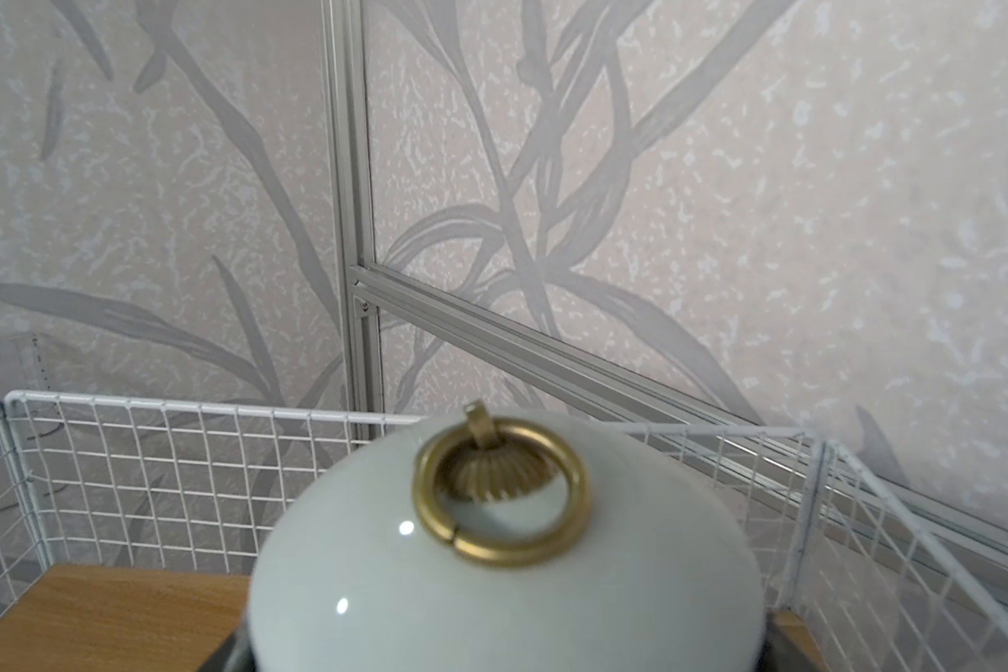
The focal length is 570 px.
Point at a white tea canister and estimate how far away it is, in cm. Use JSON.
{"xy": [506, 636], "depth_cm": 6.2}
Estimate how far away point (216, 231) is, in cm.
55.9
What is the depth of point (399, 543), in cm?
7.1
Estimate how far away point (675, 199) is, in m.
0.382
